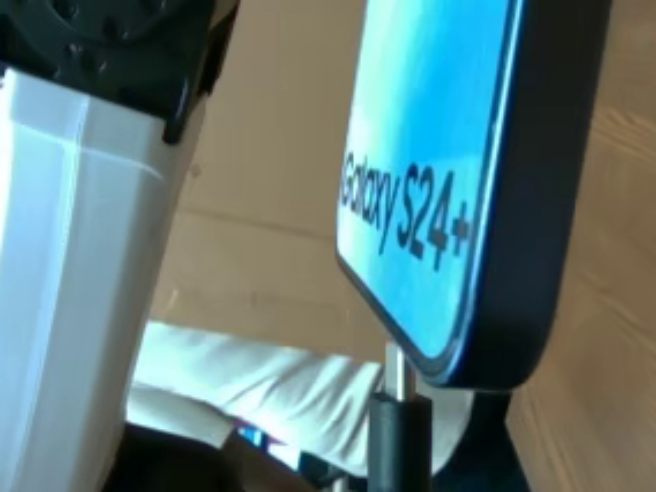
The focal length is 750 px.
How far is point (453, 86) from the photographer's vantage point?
65 mm

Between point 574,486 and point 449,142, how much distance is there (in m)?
0.735

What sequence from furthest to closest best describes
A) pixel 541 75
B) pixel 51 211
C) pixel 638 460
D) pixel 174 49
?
pixel 638 460
pixel 51 211
pixel 174 49
pixel 541 75

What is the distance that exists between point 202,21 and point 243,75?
0.650 meters

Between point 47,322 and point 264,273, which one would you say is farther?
point 264,273

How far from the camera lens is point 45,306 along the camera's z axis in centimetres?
27.5

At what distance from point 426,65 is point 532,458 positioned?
857mm

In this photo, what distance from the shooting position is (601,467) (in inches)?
25.99

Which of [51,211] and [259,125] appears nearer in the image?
[51,211]

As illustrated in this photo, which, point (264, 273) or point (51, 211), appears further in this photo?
point (264, 273)

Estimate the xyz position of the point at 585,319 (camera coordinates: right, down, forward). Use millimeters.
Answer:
(272, 78, 761)

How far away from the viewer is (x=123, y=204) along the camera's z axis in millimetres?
258

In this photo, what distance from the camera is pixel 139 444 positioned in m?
0.372

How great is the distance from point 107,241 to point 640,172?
1.853ft

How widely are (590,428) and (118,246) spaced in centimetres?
57.1

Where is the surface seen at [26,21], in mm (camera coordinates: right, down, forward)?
(-87, -65, 233)

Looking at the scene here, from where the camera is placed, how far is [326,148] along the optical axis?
34.78 inches

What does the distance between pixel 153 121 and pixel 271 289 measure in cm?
69.2

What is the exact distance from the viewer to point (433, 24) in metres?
0.076

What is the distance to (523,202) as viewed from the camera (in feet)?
0.180

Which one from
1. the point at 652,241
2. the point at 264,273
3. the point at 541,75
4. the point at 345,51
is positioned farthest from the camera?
the point at 264,273

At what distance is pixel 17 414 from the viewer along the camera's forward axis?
0.293m

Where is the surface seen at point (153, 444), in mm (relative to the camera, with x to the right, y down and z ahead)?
(-83, 97, 373)
